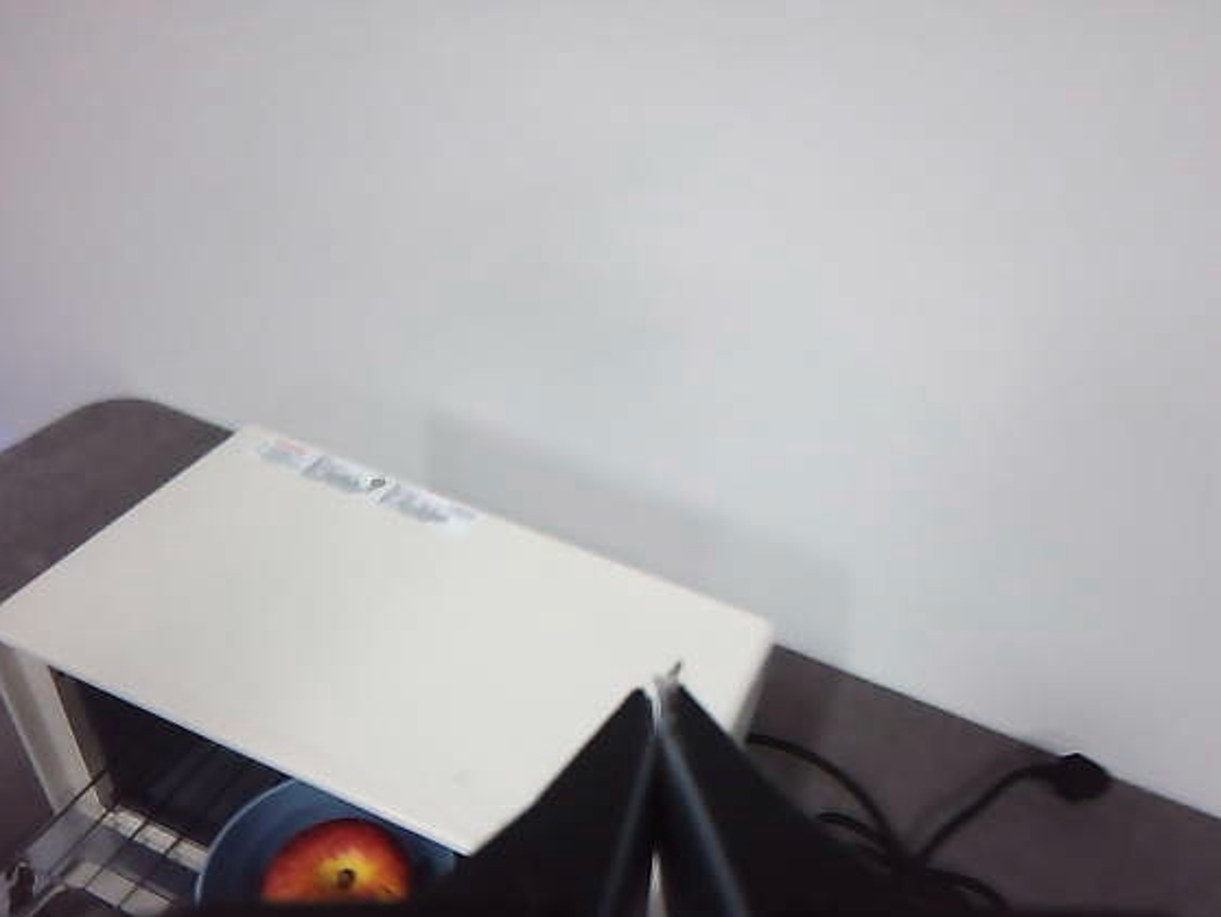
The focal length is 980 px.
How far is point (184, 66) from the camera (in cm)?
69.0
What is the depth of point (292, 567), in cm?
53.6
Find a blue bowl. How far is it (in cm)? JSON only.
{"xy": [287, 808], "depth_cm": 48.9}
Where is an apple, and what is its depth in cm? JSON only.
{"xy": [346, 859], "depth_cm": 47.4}
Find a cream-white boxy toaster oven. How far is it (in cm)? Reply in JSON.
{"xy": [303, 613], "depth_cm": 51.2}
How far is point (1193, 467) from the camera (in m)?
0.60
